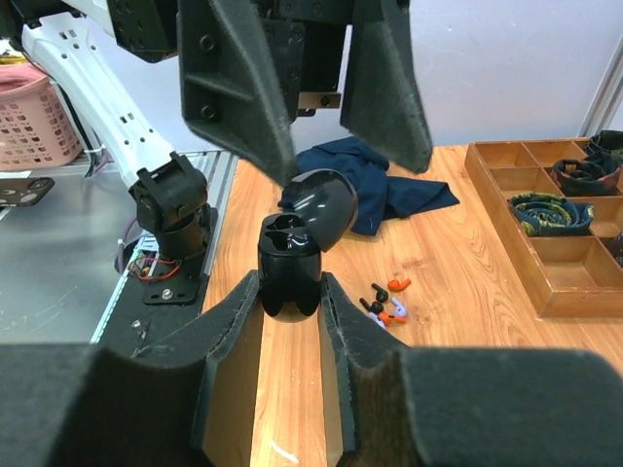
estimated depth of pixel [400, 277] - 20.0 in
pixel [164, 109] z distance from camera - 29.2 in
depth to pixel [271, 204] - 25.7 in
